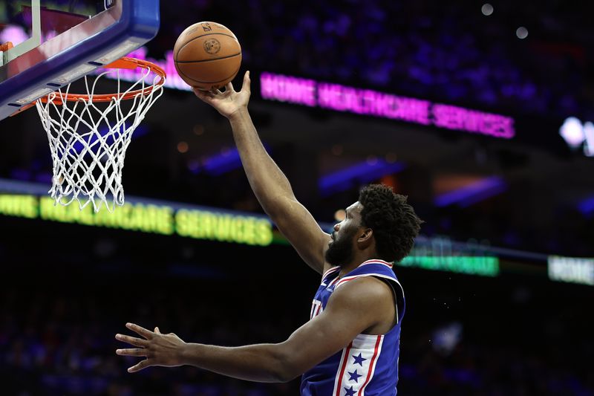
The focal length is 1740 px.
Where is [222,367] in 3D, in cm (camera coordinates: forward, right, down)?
(557, -24, 54)

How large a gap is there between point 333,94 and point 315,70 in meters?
0.55

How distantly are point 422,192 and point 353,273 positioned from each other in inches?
1173

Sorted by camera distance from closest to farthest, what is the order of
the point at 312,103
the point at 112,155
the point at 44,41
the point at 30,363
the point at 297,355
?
the point at 297,355, the point at 44,41, the point at 112,155, the point at 30,363, the point at 312,103

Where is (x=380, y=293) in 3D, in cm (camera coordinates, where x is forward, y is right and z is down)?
(573, 28, 31)

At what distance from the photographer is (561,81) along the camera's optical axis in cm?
3203

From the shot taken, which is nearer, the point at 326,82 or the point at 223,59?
the point at 223,59

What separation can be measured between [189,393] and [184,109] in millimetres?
9367

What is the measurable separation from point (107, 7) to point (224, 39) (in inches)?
61.1

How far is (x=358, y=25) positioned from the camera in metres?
28.1

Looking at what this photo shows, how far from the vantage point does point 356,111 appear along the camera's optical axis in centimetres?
2545

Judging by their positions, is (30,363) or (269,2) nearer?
(30,363)

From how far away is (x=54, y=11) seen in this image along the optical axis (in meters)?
6.52

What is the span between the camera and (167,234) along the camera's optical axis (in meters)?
23.0

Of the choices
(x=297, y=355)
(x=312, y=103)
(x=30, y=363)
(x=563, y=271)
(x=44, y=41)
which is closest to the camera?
(x=297, y=355)

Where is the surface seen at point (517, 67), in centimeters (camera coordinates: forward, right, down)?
(3130, 397, -234)

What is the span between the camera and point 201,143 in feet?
108

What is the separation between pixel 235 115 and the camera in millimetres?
7176

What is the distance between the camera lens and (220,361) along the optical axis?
5559 millimetres

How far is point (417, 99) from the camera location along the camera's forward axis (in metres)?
26.4

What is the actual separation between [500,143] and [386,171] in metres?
8.70

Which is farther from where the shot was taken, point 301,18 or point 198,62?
point 301,18

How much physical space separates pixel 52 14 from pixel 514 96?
23.2 m
